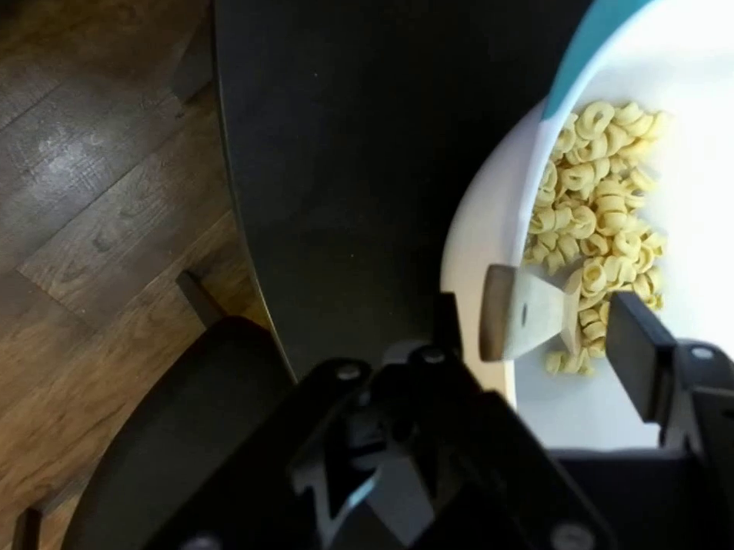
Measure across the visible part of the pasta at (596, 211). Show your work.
Real size ≈ 18.1 cm
Edge pixels: (589, 374), (601, 102)
Apparent size = √((601 - 589)² + (374 - 102)²) = 272 px
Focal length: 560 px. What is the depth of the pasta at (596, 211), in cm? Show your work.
Distance from the camera = focal length · real size / apparent size = 560 · 18.1 / 272 = 37.3 cm
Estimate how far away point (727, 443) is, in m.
0.087
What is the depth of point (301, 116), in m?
0.304
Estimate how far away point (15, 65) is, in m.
0.818
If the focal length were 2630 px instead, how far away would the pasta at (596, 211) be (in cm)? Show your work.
Distance from the camera = focal length · real size / apparent size = 2630 · 18.1 / 272 = 175.0 cm
